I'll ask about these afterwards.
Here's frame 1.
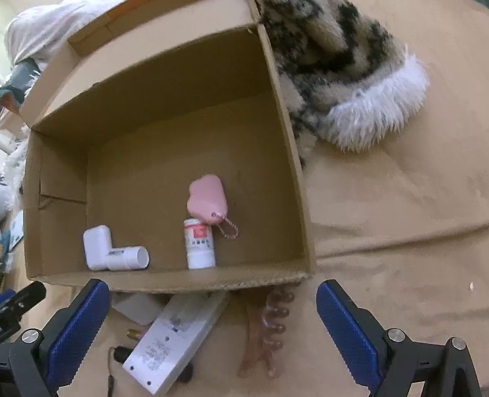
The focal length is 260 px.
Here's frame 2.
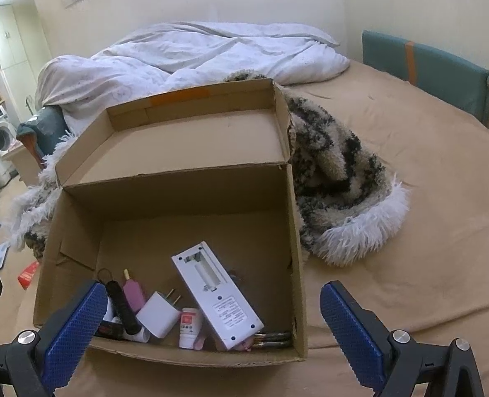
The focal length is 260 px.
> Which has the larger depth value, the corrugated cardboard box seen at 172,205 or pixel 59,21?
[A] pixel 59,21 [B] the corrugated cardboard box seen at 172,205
A
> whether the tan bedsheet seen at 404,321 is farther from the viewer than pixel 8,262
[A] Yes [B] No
B
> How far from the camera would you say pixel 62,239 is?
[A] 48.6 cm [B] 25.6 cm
B
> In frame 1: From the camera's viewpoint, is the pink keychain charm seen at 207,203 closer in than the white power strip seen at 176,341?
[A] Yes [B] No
B
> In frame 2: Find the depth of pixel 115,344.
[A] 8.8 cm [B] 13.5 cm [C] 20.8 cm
C
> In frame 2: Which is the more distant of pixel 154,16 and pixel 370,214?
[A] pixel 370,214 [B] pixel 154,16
B
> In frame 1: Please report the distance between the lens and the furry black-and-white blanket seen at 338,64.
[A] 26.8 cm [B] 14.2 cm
A
